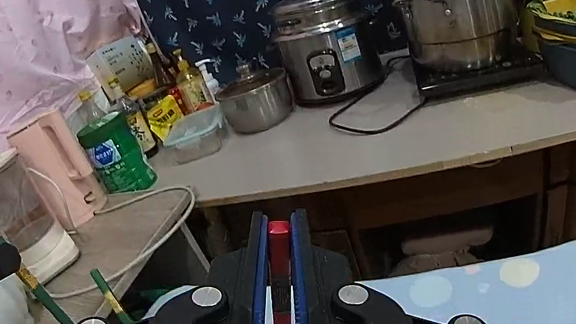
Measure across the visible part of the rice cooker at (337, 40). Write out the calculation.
True size ≈ 22.4 cm
Edges: (281, 58), (370, 30)
Size in the image = sqrt((370 - 281)^2 + (58 - 30)^2) = 93 px
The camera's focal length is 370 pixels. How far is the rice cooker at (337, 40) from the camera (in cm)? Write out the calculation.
Depth = focal length * true size / size in the image = 370 * 22.4 / 93 = 89.1 cm
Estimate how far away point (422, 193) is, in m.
0.67
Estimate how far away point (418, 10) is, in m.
0.66
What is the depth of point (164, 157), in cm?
96.0
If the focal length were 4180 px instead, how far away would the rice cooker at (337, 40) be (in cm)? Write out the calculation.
Depth = focal length * true size / size in the image = 4180 * 22.4 / 93 = 1006.8 cm
